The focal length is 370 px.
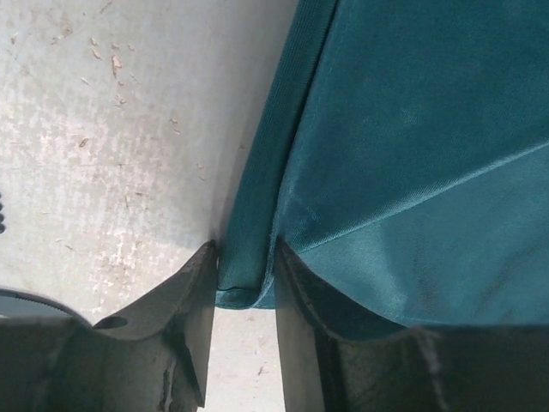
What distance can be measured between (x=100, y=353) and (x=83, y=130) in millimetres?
102

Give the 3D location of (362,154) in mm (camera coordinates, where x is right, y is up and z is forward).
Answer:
(31, 18, 134)

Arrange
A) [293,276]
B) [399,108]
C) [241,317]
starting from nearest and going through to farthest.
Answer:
[293,276] < [399,108] < [241,317]

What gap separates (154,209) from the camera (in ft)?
0.452

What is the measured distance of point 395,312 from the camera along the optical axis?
0.584 ft

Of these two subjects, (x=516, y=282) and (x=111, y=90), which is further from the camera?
(x=516, y=282)

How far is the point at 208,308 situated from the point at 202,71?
7.3 centimetres

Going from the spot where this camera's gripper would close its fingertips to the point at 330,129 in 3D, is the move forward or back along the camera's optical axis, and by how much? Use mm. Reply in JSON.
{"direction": "back", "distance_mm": 21}

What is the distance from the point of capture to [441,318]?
184 mm

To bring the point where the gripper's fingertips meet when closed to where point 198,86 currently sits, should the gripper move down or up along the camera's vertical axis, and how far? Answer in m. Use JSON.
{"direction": "up", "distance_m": 0.055}

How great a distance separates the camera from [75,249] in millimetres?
143

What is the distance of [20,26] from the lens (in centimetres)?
10.0

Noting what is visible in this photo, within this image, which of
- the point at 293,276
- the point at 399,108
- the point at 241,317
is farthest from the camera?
the point at 241,317

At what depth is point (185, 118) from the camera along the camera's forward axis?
4.76 inches

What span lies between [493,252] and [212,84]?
0.138 metres

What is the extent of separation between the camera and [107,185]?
0.427 ft

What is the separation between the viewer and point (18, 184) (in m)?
0.125

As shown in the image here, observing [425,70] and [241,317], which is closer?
[425,70]

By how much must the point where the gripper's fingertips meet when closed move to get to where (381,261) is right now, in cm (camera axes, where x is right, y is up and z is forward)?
(5.7, -0.6, 1.0)

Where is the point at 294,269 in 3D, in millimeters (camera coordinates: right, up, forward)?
(6, -19, 111)

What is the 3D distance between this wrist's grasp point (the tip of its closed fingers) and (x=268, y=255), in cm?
1.0

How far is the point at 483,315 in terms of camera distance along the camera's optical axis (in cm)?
18.7

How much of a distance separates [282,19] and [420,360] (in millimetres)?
103

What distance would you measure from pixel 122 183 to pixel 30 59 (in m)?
0.047

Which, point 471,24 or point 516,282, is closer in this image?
point 471,24

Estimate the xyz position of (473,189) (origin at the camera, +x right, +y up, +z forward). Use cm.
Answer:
(7.5, 0.6, 14.6)

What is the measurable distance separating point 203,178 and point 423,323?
129 millimetres
